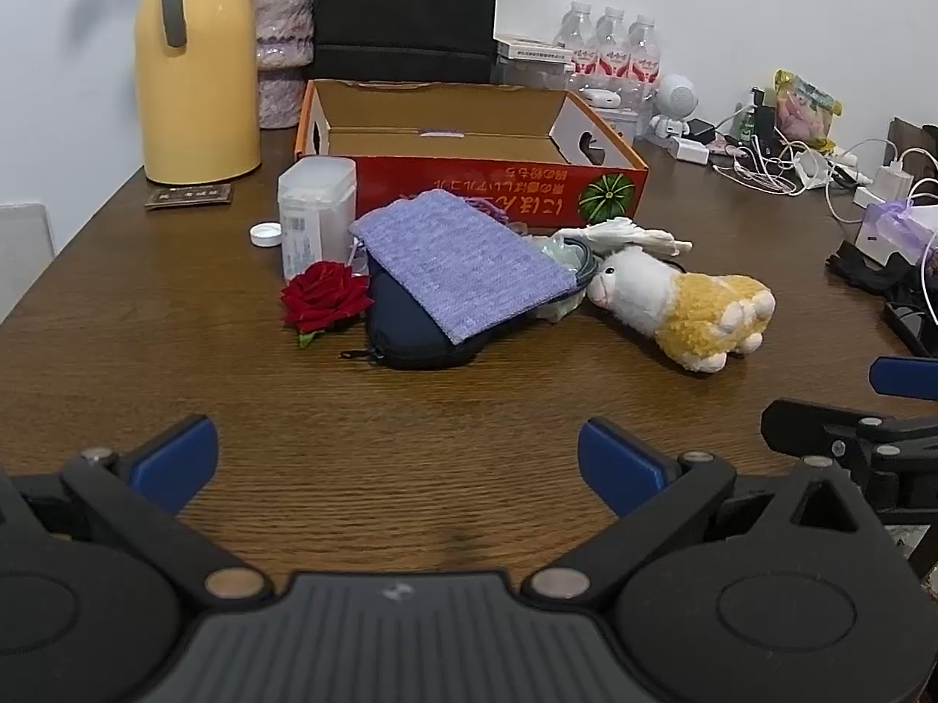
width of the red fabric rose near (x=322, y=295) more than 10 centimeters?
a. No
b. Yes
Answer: a. No
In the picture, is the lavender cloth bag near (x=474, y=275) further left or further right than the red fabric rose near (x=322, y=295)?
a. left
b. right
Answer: b. right
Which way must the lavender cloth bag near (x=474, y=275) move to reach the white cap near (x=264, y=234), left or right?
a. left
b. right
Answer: a. left
